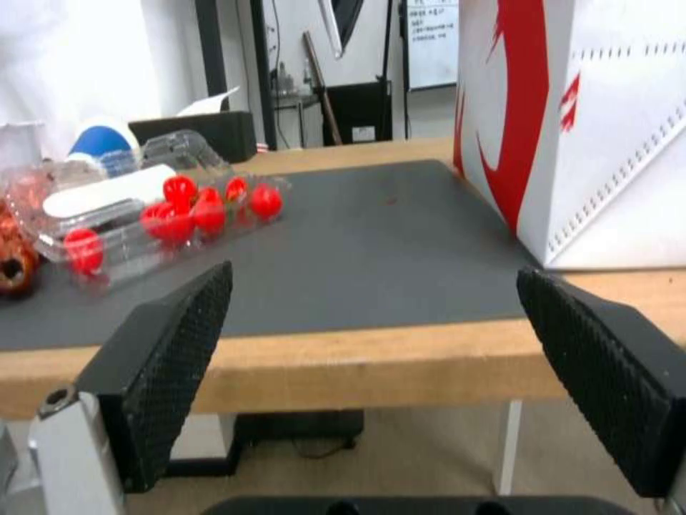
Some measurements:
3D distance between pixel x=256, y=96 and pixel x=311, y=322 (cm) = 112
pixel x=434, y=36 depth (cm) = 234
closer to viewer pixel x=561, y=345 vs pixel x=656, y=449 = pixel x=656, y=449
real distance pixel x=249, y=77 to pixel x=656, y=449 (cm) = 122
distance from camera to pixel x=249, y=77 (cm) = 113
more distant of pixel x=311, y=322 / pixel x=256, y=96 = pixel x=256, y=96
pixel x=26, y=229 observed depth (cm) = 29
